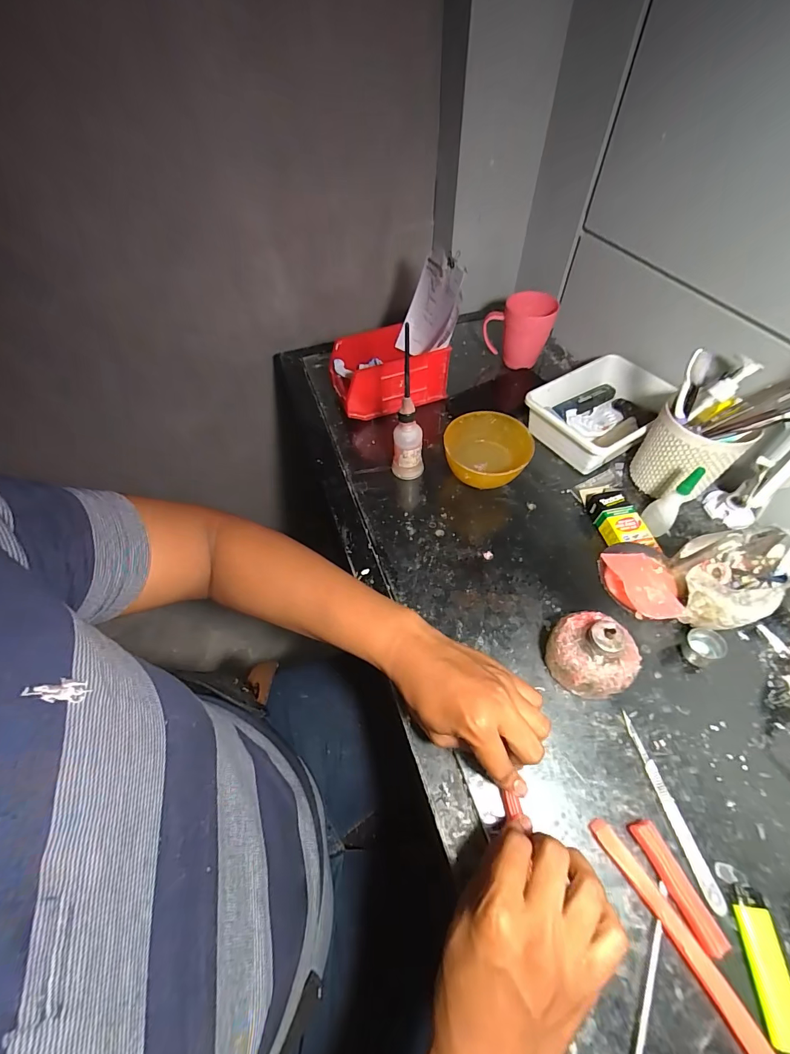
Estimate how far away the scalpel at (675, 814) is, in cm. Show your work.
Endpoints: (622, 711), (724, 917)
Actual size ≈ 19.3 cm
Size in pixels = √((724 − 622)² + (917 − 711)²) = 230 px
Focal length ≈ 390 px
Depth = focal length × actual size / size in pixels = 390 × 19.3 / 230 = 32.7 cm
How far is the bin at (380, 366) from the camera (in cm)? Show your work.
Endpoints: (329, 370), (448, 370)
Actual size ≈ 19.0 cm
Size in pixels = 448 − 329 = 119 px
Depth = focal length × actual size / size in pixels = 390 × 19.0 / 119 = 62.3 cm
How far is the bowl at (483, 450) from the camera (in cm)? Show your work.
Endpoints: (443, 450), (534, 450)
Actual size ≈ 12.0 cm
Size in pixels = 534 − 443 = 91 px
Depth = focal length × actual size / size in pixels = 390 × 12.0 / 91 = 51.4 cm
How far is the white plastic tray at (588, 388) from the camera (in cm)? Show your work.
Endpoints: (627, 360), (555, 454)
Actual size ≈ 17.3 cm
Size in pixels = √((627 − 555)² + (454 − 360)²) = 118 px
Depth = focal length × actual size / size in pixels = 390 × 17.3 / 118 = 57.2 cm
